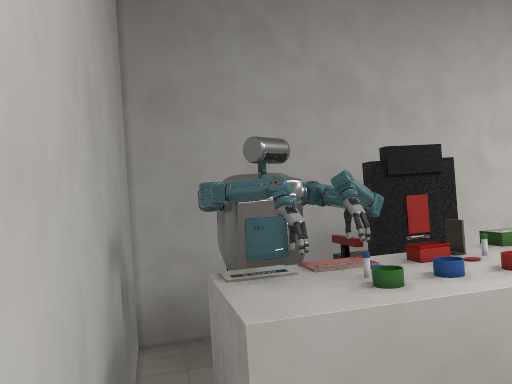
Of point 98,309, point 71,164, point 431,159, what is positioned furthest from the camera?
point 431,159

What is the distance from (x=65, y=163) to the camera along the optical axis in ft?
2.82

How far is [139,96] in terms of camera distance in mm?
3059

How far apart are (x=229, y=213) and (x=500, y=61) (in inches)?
128.06

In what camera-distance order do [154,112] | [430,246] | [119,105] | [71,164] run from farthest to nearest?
[154,112]
[119,105]
[430,246]
[71,164]

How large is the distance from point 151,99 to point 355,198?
80.82 inches

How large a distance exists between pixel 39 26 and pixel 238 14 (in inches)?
108.60

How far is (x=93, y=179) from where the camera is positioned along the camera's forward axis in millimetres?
1258

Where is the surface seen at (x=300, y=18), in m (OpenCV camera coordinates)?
(0.351, -1.369, 3.364)

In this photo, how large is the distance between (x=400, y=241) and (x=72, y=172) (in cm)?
198.1

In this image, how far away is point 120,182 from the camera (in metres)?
2.34

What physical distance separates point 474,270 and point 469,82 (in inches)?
113.33

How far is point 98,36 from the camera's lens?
1679mm

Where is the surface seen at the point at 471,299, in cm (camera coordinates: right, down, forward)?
(55.9, 27.9, 110.6)

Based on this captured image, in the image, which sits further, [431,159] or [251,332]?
[431,159]

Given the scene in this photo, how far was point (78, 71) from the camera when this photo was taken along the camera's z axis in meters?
1.11

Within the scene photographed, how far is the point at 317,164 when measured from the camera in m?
3.37

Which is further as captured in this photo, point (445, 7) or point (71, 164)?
point (445, 7)

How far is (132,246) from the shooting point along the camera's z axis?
3.02 m

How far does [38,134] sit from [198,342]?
8.847 feet

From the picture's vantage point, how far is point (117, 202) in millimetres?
2056

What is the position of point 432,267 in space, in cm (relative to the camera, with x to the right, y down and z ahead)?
(61.0, 26.1, 147.3)
